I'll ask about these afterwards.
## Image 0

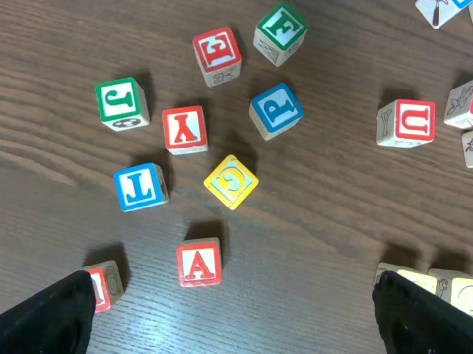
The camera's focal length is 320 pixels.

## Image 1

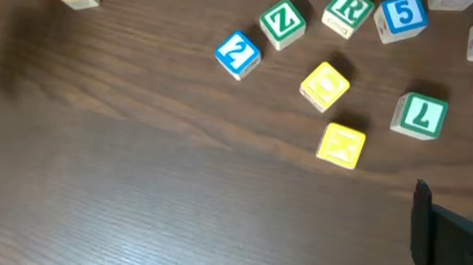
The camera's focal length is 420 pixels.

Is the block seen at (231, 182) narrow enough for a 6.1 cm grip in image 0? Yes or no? Yes.
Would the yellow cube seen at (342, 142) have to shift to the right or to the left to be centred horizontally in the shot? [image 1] Left.
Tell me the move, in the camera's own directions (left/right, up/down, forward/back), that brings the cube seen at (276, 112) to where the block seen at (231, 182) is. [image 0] Left by 3.4 cm, down by 5.2 cm, back by 0.4 cm.
